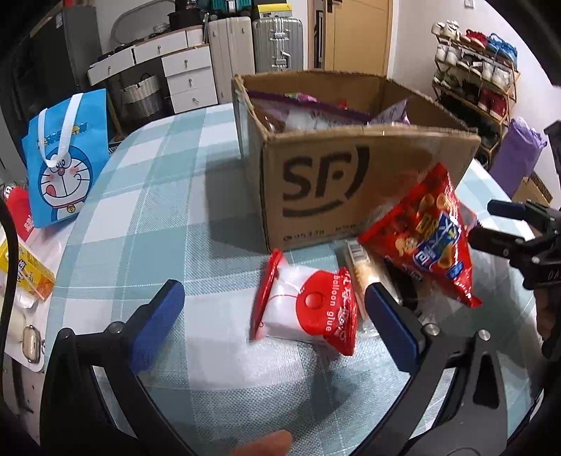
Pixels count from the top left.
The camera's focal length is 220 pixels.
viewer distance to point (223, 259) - 22 cm
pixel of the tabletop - (147, 218)
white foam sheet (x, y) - not in view
